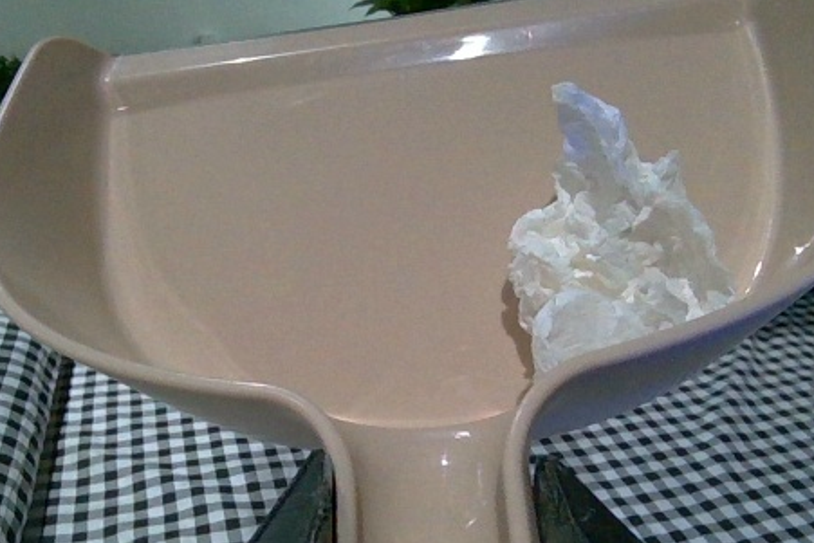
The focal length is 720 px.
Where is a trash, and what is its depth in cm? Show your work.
Location: (612, 253)
Endpoints: (508, 246), (684, 180)
Span in pixels = √((684 - 508)² + (246 - 180)²) = 188 px
Actual span ≈ 4.0 cm
Depth = focal length × actual span / span in pixels = 720 × 4.0 / 188 = 15.3 cm
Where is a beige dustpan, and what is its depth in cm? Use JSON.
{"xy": [298, 208], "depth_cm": 19.7}
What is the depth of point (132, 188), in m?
0.209
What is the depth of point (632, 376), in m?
0.103
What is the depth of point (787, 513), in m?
0.541
